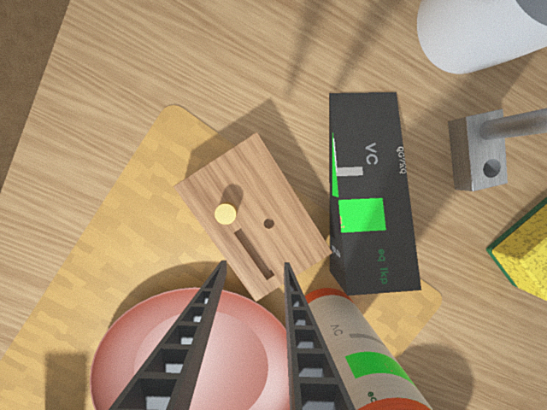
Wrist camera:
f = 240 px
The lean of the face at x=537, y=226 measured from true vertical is 0°.
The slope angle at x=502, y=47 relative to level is 88°.
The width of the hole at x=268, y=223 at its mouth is 1cm.
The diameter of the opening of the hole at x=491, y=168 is 2cm.
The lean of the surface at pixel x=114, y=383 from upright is 68°.
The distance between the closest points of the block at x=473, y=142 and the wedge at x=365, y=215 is 5cm.
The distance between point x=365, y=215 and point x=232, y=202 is 11cm.
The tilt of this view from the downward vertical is 9°.
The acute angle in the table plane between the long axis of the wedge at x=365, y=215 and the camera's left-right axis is 88°.
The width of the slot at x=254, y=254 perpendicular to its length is 1cm.
